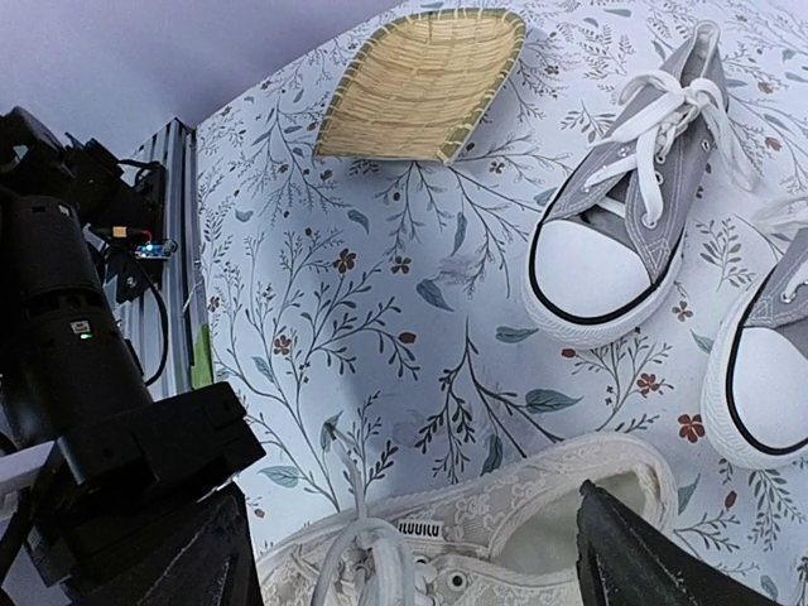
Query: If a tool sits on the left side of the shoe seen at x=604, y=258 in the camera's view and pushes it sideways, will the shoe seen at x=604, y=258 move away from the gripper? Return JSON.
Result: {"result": "yes"}
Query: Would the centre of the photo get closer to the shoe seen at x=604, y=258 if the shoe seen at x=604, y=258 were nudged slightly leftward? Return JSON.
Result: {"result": "yes"}
